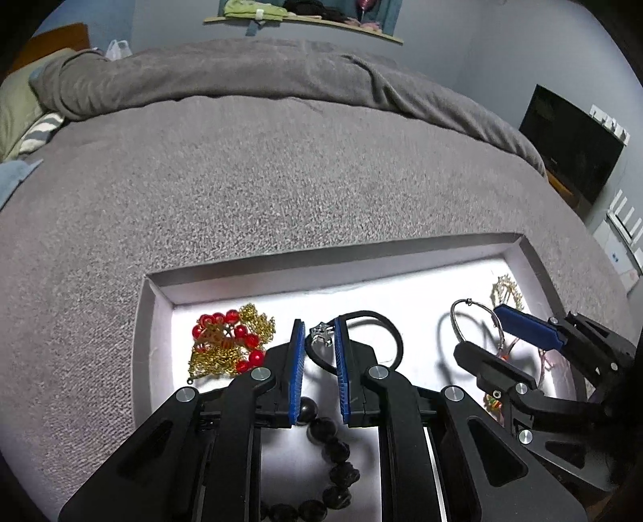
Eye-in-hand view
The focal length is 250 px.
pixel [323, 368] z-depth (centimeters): 12.6
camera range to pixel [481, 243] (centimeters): 17.5
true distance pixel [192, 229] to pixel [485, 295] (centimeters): 24.9
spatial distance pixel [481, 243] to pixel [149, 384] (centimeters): 24.3
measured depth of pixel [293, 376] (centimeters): 8.1
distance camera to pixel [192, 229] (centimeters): 18.0
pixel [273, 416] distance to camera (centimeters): 6.6
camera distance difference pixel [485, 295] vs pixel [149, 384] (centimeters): 8.9
